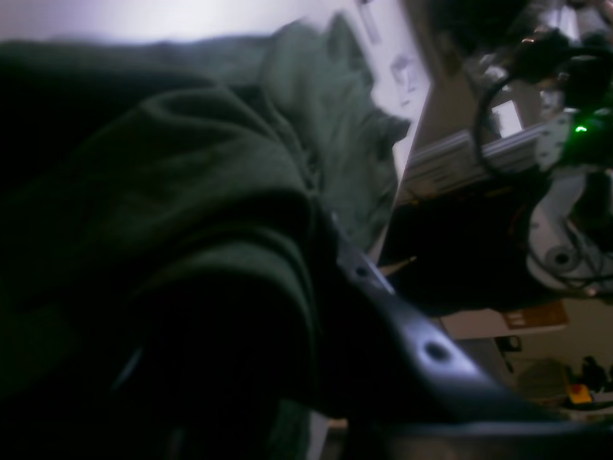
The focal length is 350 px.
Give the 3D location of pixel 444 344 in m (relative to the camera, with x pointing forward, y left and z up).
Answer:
(0.067, -0.025, -0.021)

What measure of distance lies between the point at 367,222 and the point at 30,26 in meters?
0.314

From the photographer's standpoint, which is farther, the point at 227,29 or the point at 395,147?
the point at 395,147

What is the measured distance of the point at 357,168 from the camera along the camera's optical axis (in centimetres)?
40.5

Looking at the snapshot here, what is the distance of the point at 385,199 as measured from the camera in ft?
1.455

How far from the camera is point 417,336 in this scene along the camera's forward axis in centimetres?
6.8

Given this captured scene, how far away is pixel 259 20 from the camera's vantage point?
314mm

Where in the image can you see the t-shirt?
(173, 211)

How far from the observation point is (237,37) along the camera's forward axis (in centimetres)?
27.2

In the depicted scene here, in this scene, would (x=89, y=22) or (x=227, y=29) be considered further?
(x=227, y=29)

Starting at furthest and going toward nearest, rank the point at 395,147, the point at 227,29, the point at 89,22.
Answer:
the point at 395,147
the point at 227,29
the point at 89,22

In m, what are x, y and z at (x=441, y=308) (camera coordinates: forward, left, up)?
(1.000, -0.375, -0.221)

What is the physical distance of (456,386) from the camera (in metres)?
0.058

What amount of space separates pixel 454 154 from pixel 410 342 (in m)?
0.990

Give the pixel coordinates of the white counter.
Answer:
(122, 19)

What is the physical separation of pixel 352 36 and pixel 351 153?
225 millimetres

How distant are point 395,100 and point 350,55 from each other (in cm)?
18.8

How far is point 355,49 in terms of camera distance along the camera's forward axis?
1.631ft

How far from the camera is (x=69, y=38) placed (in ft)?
0.533
